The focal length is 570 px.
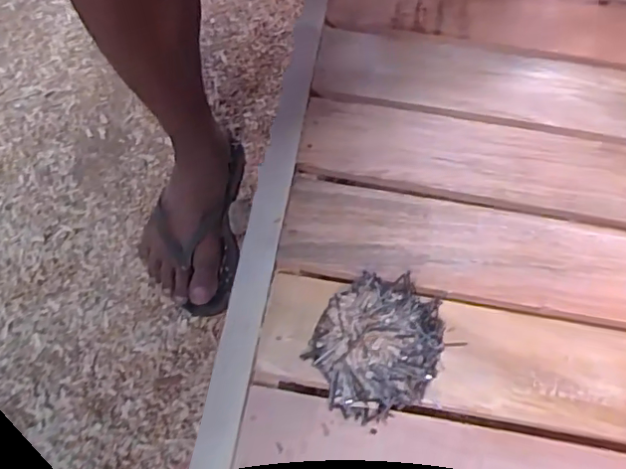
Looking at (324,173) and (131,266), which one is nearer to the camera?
(324,173)

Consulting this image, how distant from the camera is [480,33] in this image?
47.7 centimetres

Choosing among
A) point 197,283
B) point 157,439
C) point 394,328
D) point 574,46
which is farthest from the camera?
point 197,283

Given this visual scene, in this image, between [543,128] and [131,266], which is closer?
[543,128]

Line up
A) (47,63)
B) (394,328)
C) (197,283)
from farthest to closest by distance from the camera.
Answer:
(47,63)
(197,283)
(394,328)

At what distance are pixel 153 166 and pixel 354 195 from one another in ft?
1.576

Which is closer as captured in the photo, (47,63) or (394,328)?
(394,328)

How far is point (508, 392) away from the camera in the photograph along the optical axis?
351 millimetres

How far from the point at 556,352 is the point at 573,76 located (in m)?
0.234

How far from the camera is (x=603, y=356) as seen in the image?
363 millimetres

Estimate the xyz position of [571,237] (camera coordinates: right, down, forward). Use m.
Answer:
(0.181, 0.002, 0.398)

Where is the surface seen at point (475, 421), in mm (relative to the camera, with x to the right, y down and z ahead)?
(98, 113, 343)

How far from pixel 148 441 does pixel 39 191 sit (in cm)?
36.4

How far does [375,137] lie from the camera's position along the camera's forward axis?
443 millimetres

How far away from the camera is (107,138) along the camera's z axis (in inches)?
32.63

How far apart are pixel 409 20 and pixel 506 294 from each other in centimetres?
25.1

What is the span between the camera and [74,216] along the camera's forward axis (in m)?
0.758

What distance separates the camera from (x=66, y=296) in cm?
70.3

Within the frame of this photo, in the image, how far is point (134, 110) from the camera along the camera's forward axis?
85.3 cm

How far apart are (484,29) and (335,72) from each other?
0.134m

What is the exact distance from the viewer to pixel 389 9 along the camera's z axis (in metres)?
0.488

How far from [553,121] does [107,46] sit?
0.409 m

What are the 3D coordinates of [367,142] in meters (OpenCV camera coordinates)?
(0.042, -0.071, 0.440)
